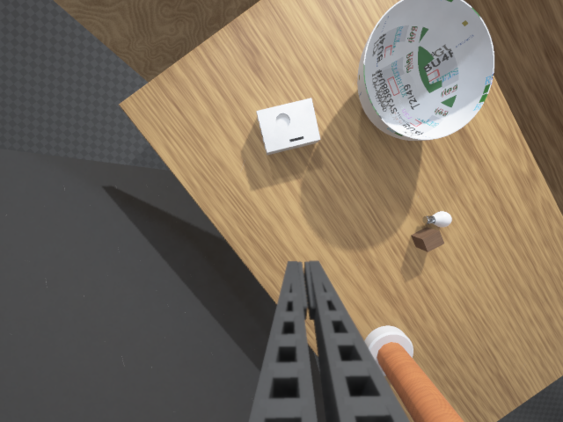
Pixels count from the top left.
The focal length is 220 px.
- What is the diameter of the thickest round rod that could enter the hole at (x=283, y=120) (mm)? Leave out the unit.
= 22
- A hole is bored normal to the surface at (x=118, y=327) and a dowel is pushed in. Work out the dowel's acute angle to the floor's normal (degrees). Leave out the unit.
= 90
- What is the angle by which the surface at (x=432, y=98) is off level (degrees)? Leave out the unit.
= 45
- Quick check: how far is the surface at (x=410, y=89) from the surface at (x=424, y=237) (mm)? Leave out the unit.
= 247
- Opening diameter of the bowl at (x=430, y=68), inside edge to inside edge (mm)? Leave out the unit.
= 174
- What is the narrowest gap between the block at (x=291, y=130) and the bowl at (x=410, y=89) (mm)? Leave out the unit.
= 64
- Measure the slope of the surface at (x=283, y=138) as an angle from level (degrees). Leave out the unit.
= 0
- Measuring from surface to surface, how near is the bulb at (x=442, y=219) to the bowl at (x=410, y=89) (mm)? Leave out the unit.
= 135
